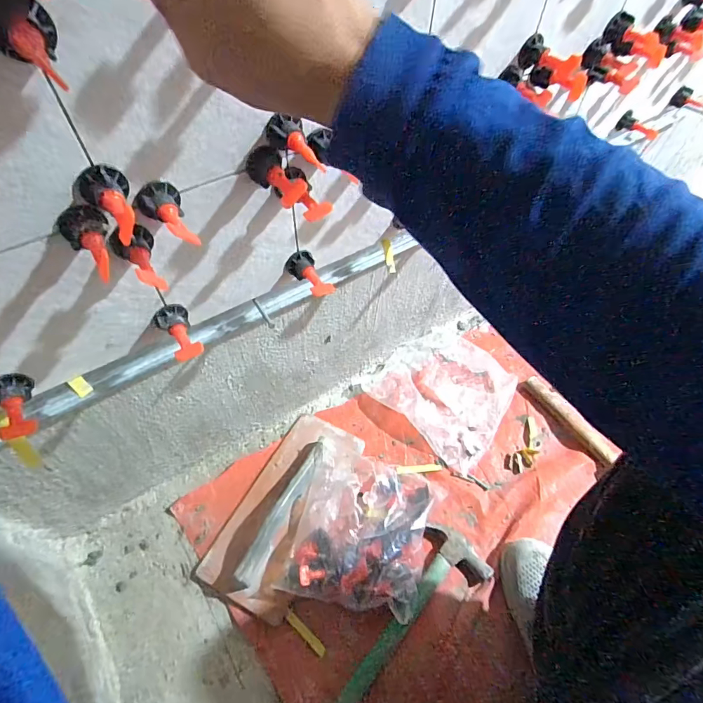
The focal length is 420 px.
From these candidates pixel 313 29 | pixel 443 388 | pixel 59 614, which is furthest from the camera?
pixel 443 388

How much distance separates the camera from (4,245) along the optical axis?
0.961 ft

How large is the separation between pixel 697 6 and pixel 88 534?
1167 mm

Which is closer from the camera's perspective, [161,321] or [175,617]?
[161,321]

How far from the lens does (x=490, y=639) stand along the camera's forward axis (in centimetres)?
60.6

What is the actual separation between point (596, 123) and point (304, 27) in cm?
66.5

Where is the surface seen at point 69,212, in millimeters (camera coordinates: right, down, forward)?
(-203, -100, 301)

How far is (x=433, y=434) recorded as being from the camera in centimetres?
77.1

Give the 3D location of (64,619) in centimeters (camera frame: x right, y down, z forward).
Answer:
(-36.7, 34.4, 53.6)

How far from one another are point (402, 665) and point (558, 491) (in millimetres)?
375

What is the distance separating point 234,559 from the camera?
66.2 cm

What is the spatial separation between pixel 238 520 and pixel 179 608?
0.14 meters

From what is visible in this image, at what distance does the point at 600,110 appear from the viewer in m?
0.62

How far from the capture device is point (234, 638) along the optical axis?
60.9cm

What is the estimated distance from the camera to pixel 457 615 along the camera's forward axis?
0.63 metres

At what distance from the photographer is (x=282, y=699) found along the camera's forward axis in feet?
1.89

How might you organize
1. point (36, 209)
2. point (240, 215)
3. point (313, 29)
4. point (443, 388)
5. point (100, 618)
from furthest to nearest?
point (443, 388) → point (100, 618) → point (240, 215) → point (36, 209) → point (313, 29)

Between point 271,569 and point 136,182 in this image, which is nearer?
point 136,182

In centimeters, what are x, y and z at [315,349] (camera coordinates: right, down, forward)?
(-5.9, -0.3, 68.2)

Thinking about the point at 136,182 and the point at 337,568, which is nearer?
the point at 136,182

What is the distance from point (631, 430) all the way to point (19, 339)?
52.6 centimetres

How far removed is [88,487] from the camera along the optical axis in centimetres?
58.6

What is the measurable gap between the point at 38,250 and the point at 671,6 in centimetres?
78.5
